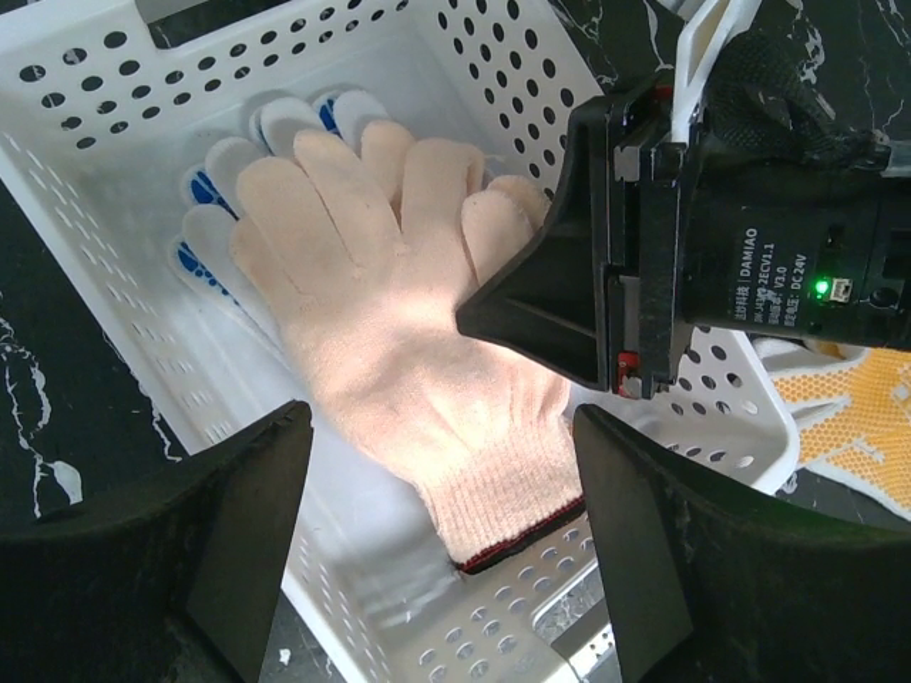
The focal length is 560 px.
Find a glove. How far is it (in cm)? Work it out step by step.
Pixel: (365, 285)
Edges: (336, 138), (553, 527)
Size in the image = √((553 - 336)² + (527 - 138)²) = 445 px
Physical size ≈ 21.2 cm
Distance from the camera = focal length · physical size / size in the image = 560 · 21.2 / 445 = 26.7 cm
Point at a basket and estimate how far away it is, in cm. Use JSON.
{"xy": [106, 113], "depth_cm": 22.5}
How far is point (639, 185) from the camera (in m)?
0.149
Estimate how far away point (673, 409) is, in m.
0.303
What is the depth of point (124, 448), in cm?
24.6
